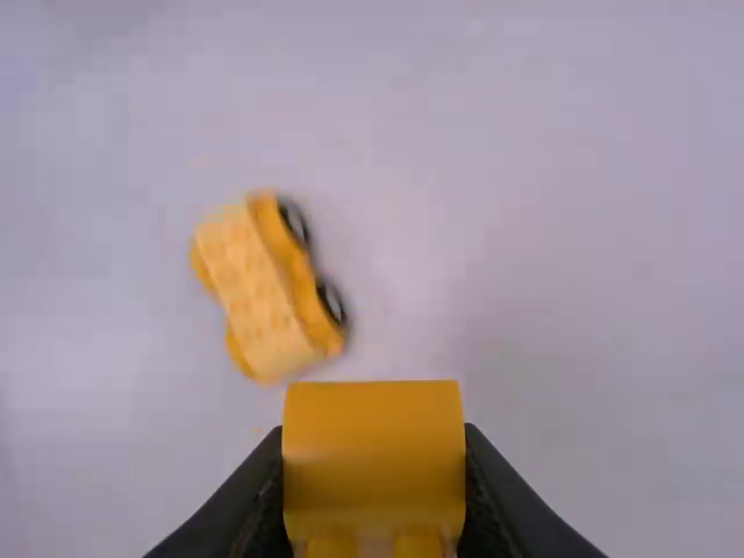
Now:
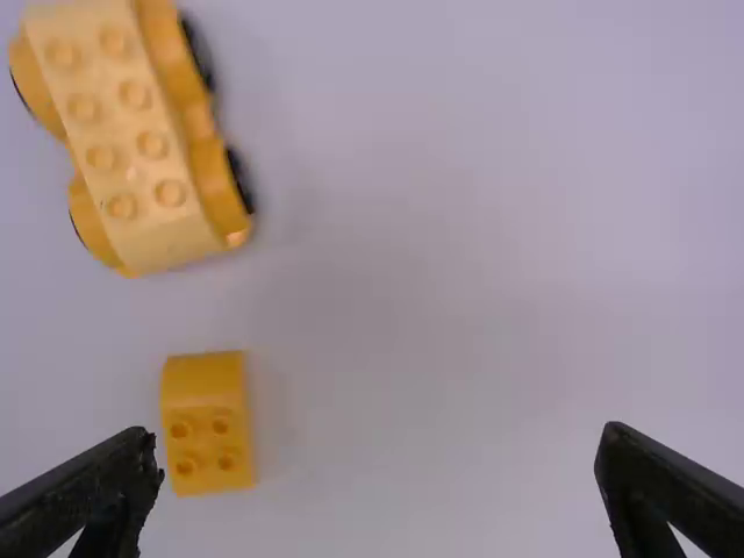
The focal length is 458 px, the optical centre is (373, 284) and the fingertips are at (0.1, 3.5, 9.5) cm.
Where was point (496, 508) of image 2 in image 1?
out of view
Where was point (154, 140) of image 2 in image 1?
[266, 289]
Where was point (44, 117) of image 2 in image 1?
[207, 286]
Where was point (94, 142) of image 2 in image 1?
[233, 296]
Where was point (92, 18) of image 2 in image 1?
[228, 224]
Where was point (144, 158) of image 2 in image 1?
[262, 302]
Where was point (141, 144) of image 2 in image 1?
[259, 293]
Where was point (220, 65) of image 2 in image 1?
[315, 225]
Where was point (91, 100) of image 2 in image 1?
[230, 271]
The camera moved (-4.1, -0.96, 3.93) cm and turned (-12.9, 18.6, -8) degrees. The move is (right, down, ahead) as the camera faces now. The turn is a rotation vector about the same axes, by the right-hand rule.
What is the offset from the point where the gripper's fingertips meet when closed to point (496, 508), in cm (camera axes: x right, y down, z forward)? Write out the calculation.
Same point in image 1: out of view, so can't triangulate
Depth by eye ≈ 21.9 cm
Right of the camera = (x - centre x) * depth / focal length = (496 - 373) * 21.9 / 458 = 5.9 cm
Down from the camera = (y - centre y) * depth / focal length = (508 - 284) * 21.9 / 458 = 10.7 cm
From the fingertips = (right, down, depth) - fingertips = (5.9, 10.7, 21.9) - (0.1, 3.5, 9.5) = (5.8, 7.2, 12.4) cm
Would the fingertips close on that exact spot? no
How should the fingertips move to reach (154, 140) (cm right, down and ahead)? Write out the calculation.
Same point in image 1: (266, 289)
Lens distortion: small
With the camera's turn undone = (266, 289) rotated by (12.9, -18.6, 8) degrees = (92, 147)
Shift in x = 92 - 154 = -62 px
Pixels from centre = 92 - 373 = -281 px
Depth = (focal length * move right - pixels from centre * move ahead) / shift = (458 * (-4.1) - (-281) * 3.93) / (-62) = (-1877.8 - (-1104.33)) / (-62) = -773.47 / (-62) = 12.5 cm
Right of the camera = (x - centre x) * depth / focal length = (154 - 373) * 12.5 / 458 = -6.0 cm
Down from the camera = (y - centre y) * depth / focal length = (140 - 284) * 12.5 / 458 = -3.9 cm
From the fingertips = (right, down, depth) - fingertips = (-6.0, -3.9, 12.5) - (0.1, 3.5, 9.5) = (-6.1, -7.4, 3.0) cm
Would the fingertips close on that exact spot? no
